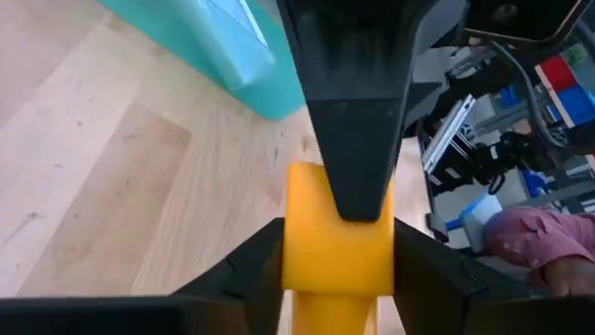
**Question:** Give me the depth of the yellow brick located at 339,241. Answer in meters.
**Answer:** Depth: 0.089 metres.

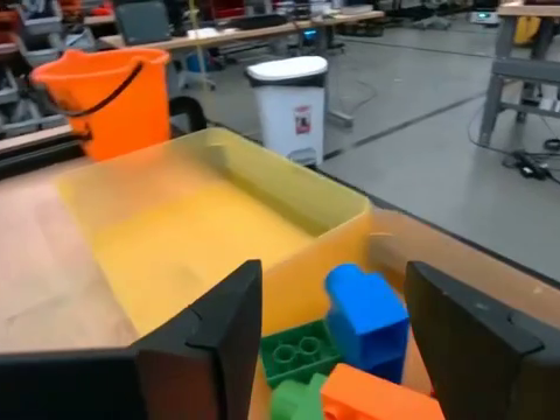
**Question:** Give me the depth of point 63,321. Answer in meters.
**Answer:** Depth: 0.307 metres.

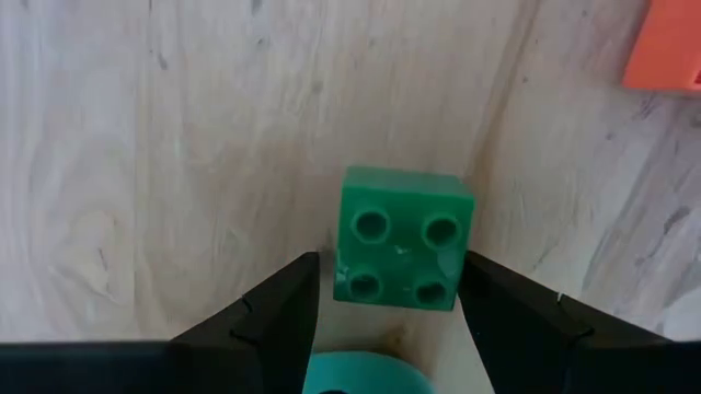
**Question:** Give me the depth of point 24,355. Answer in meters.
**Answer:** Depth: 0.036 metres.

